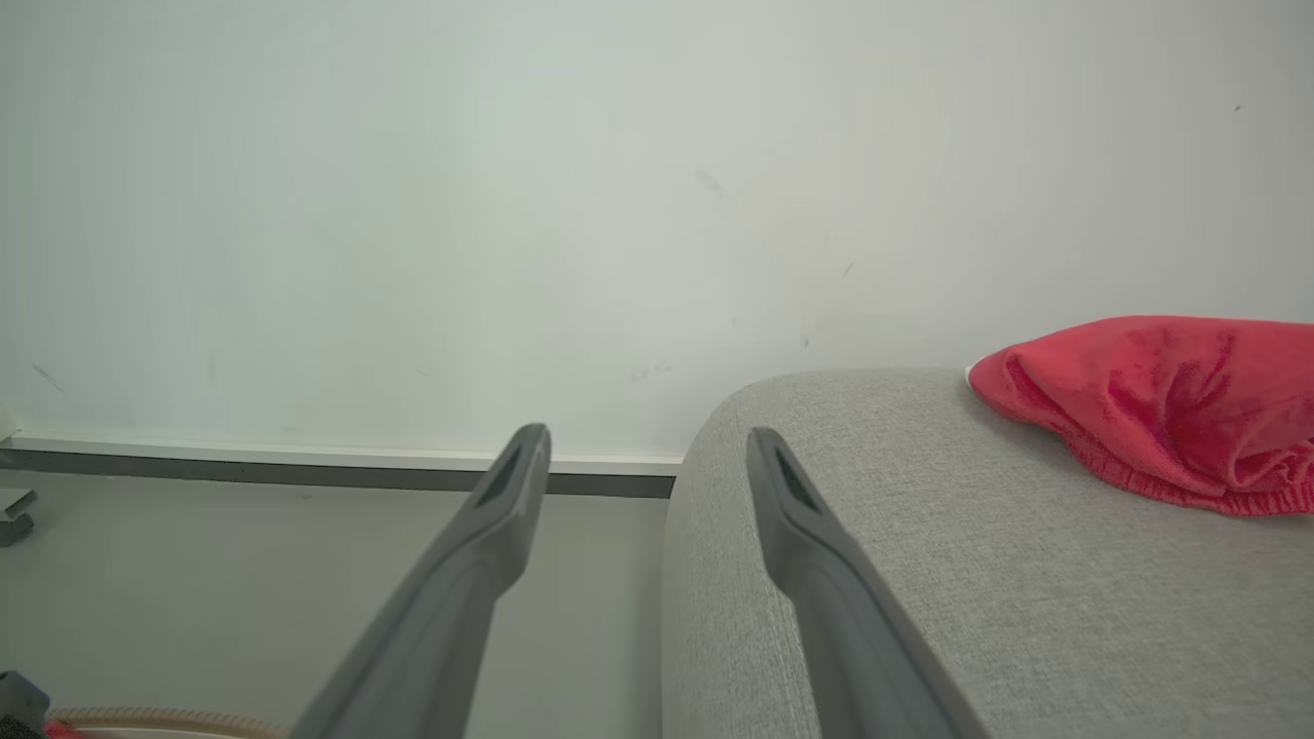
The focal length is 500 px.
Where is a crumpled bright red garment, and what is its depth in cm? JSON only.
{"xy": [1160, 411], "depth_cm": 21.0}
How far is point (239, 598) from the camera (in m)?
0.574
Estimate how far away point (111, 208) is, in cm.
52.9
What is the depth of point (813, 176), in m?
0.510
